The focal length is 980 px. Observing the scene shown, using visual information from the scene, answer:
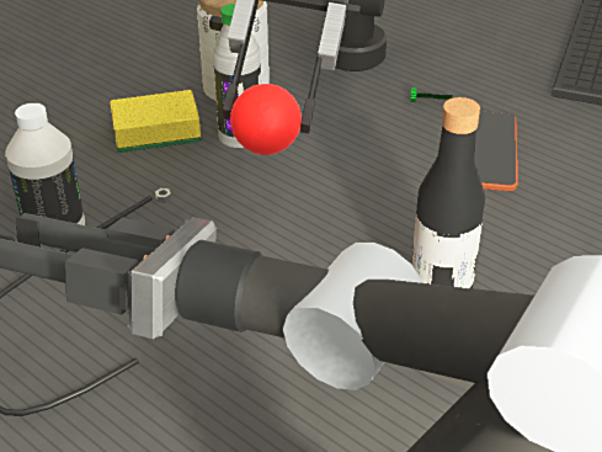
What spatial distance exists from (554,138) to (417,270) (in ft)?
1.193

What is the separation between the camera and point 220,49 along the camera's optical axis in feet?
3.658

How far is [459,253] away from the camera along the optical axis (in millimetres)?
899

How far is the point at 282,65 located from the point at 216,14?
0.178 meters

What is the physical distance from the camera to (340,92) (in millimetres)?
1283

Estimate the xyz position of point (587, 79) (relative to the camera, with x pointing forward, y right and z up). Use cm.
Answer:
(127.1, 36.7, 18.8)

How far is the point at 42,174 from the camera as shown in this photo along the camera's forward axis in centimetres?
99.1

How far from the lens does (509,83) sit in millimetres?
1298

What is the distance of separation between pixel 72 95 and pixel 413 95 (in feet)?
1.465

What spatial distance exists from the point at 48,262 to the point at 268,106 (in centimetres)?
23.3

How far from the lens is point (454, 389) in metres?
0.895

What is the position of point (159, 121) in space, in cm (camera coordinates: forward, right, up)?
(117.0, -17.0, 12.6)

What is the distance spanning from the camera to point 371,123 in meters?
1.227

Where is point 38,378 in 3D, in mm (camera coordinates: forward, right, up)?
(905, -244, -142)

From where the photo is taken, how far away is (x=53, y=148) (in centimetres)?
99.1

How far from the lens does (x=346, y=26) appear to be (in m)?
1.301
